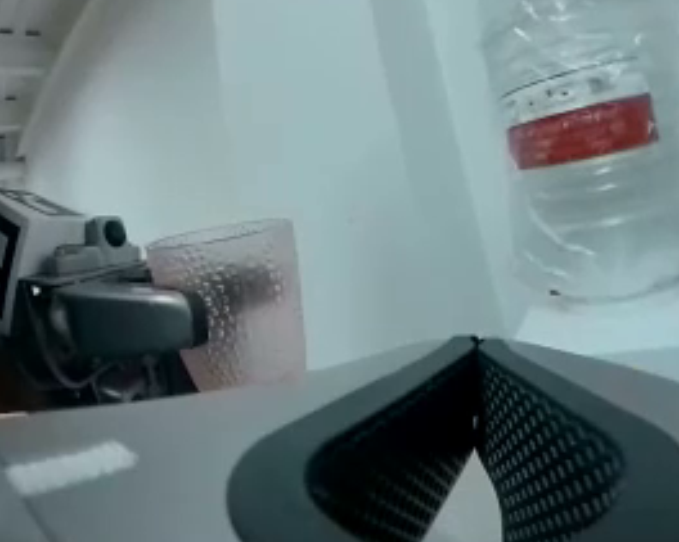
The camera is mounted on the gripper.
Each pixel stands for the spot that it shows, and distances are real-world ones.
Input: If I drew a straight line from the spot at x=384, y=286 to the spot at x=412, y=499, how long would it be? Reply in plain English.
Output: Straight line: 68 centimeters.
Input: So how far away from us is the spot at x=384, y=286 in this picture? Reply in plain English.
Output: Depth: 78 centimeters.
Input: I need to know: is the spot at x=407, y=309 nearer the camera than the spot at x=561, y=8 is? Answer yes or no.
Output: No
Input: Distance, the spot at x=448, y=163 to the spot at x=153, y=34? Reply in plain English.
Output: Best guess: 160 centimeters.
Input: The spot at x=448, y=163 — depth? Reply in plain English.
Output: Maybe 76 centimeters.
